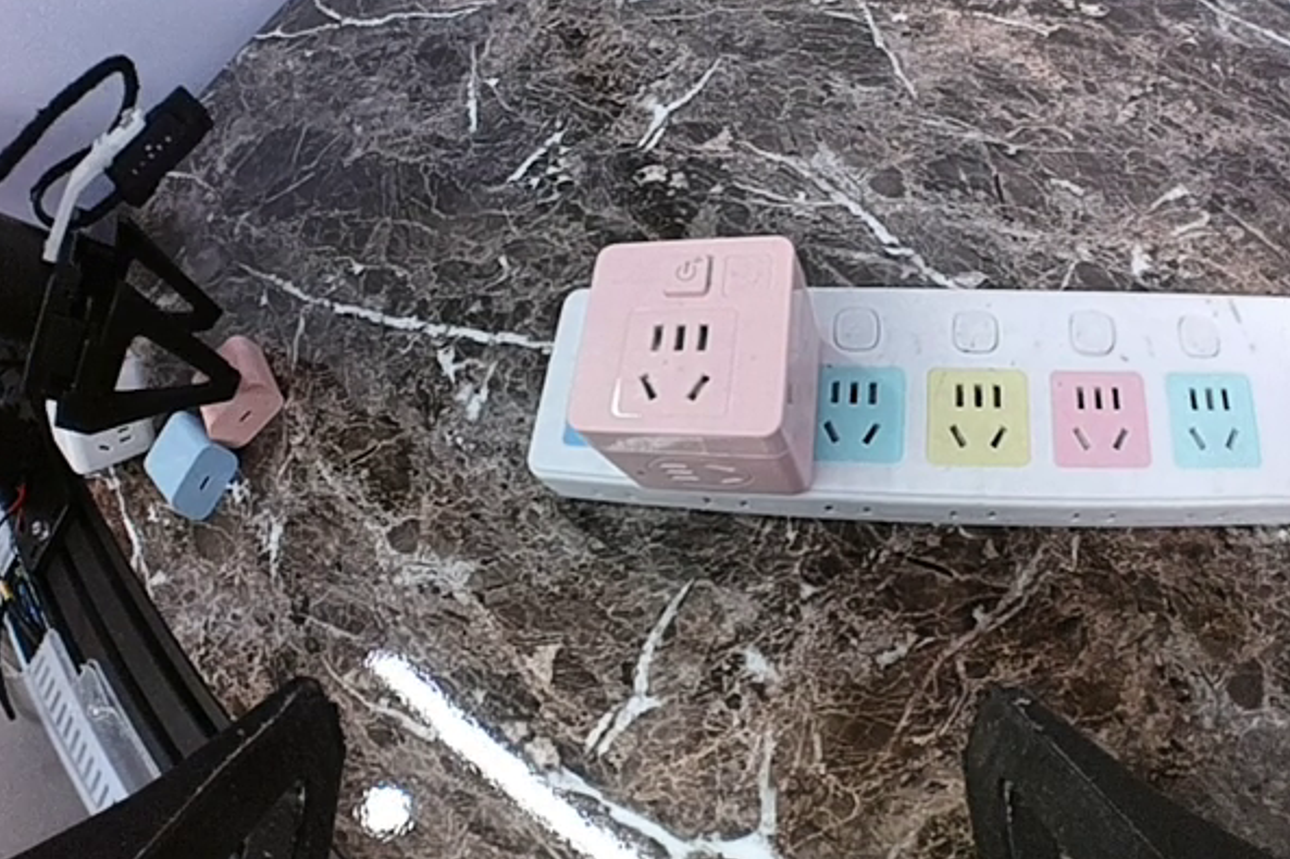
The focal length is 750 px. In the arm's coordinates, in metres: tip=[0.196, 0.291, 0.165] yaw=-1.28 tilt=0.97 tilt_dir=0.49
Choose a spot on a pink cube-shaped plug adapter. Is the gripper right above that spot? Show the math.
Pink cube-shaped plug adapter: at (236, 420)
Spot straight below the gripper: (784, 728)
Offset right in the image ~ -0.262 m
Offset up in the image ~ 0.134 m
Image right, in the arm's axes = (cos(yaw), sin(yaw)) = (cos(-1.28), sin(-1.28)) = (0.287, -0.958)
Image up, in the arm's axes = (-sin(yaw), cos(yaw)) = (0.958, 0.287)
Move = offset right * image right + offset up * image up = -0.262 * (0.287, -0.958) + 0.134 * (0.958, 0.287) = (0.053, 0.289) m
Target = tip + move = (0.196, 0.291) + (0.053, 0.289) = (0.249, 0.580) m
Length of the move = sqrt(0.053**2 + 0.289**2) = 0.294 m
Lined up (within 0.02 m)? 0.294 >= 0.02, so no
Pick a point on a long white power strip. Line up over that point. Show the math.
Long white power strip: at (986, 407)
Spot straight below the gripper: (784, 728)
Offset right in the image ~ 0.076 m
Offset up in the image ~ 0.094 m
Image right, in the arm's axes = (cos(yaw), sin(yaw)) = (cos(-1.28), sin(-1.28)) = (0.287, -0.958)
Image up, in the arm's axes = (-sin(yaw), cos(yaw)) = (0.958, 0.287)
Move = offset right * image right + offset up * image up = 0.076 * (0.287, -0.958) + 0.094 * (0.958, 0.287) = (0.112, -0.046) m
Target = tip + move = (0.196, 0.291) + (0.112, -0.046) = (0.308, 0.245) m
Length of the move = sqrt(0.112**2 + (-0.046)**2) = 0.121 m
Already lined up (within 0.02 m)? 0.121 >= 0.02, so no
